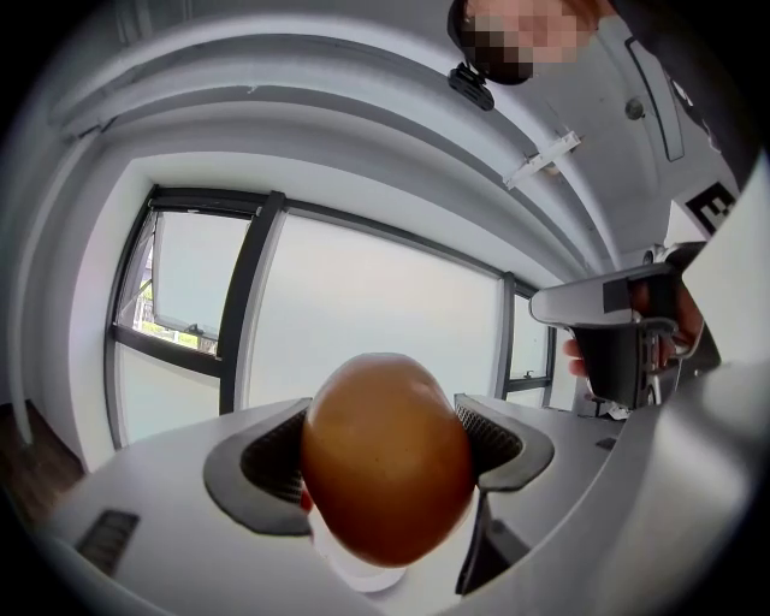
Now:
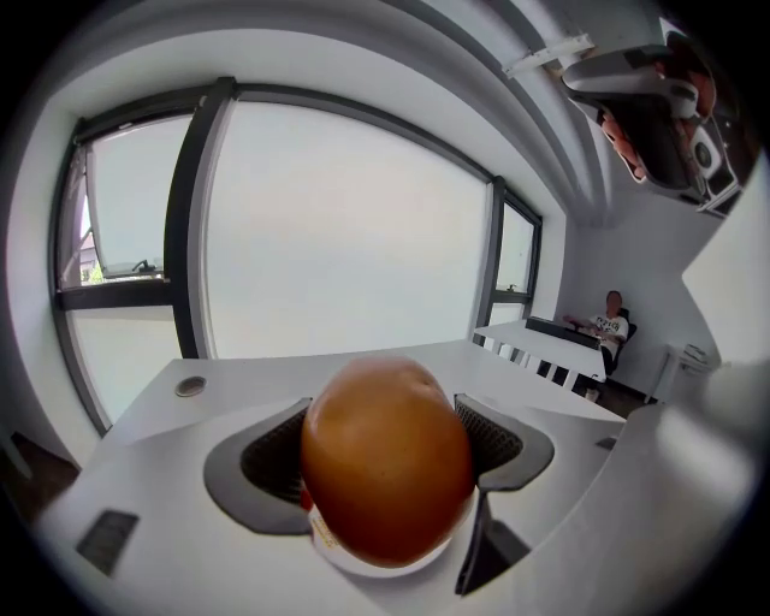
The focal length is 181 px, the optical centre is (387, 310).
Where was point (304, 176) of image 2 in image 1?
[340, 287]
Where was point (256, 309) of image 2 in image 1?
[289, 390]
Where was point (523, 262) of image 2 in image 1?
[540, 347]
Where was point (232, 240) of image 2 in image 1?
[278, 332]
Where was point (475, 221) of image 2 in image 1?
[488, 316]
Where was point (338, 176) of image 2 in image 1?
[366, 287]
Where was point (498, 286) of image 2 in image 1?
[513, 375]
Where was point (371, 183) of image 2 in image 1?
[393, 293]
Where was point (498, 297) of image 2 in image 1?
[513, 386]
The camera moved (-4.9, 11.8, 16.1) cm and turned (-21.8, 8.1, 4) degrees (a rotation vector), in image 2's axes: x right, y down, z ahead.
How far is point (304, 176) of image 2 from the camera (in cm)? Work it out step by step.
In image 1: (340, 287)
Lens distortion: too large to triangulate
Estimated depth ≈ 58.8 cm
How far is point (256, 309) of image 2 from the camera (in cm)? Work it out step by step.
In image 1: (289, 390)
Lens distortion: too large to triangulate
Estimated depth ≈ 62.7 cm
